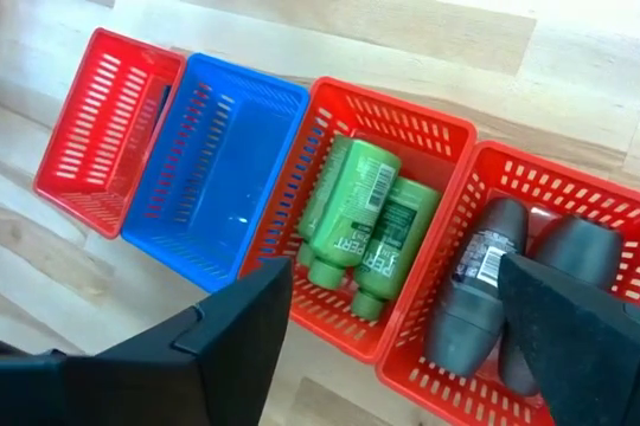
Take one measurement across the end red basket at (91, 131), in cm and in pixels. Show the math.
Physical size ≈ 15.4 cm
Opposite edges: (72, 216), (141, 41)
Size in pixels = sqrt((141 - 72)^2 + (216 - 41)^2) = 188 px
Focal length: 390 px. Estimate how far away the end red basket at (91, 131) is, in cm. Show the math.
Distance from the camera = focal length * physical size / size in pixels = 390 * 15.4 / 188 = 31.9 cm
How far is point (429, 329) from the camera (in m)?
0.240
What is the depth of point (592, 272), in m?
0.209
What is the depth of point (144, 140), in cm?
37.0
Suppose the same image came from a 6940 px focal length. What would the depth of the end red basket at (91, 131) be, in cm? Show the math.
Distance from the camera = focal length * physical size / size in pixels = 6940 * 15.4 / 188 = 568.5 cm
